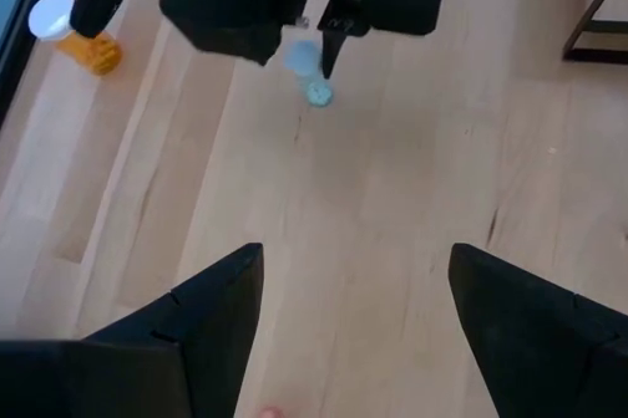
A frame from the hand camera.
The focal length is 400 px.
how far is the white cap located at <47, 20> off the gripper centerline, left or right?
left by 0.245 m

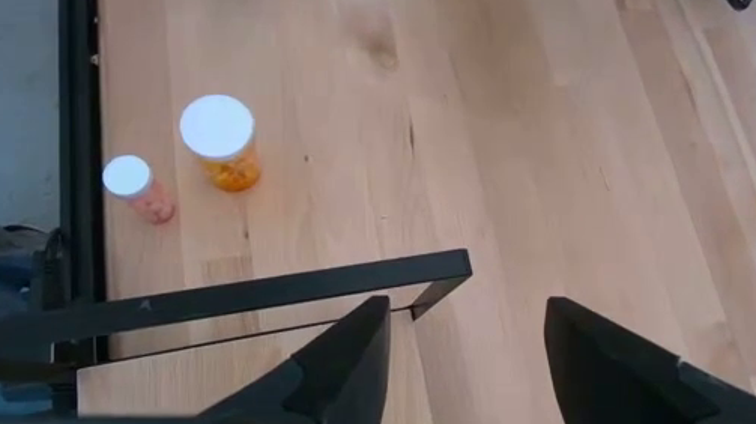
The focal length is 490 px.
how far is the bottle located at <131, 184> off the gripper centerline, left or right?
left by 0.191 m

